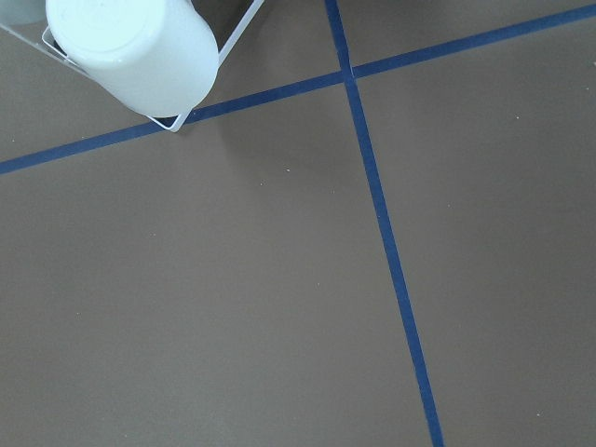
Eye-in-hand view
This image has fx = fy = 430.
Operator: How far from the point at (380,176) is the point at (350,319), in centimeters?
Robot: 12.5 cm
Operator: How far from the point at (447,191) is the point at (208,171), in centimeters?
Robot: 20.2 cm
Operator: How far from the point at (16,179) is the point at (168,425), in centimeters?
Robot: 25.3 cm
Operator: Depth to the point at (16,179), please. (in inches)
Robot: 14.8 in
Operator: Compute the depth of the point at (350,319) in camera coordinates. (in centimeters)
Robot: 37.1 cm
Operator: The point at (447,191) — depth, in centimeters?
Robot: 36.2 cm
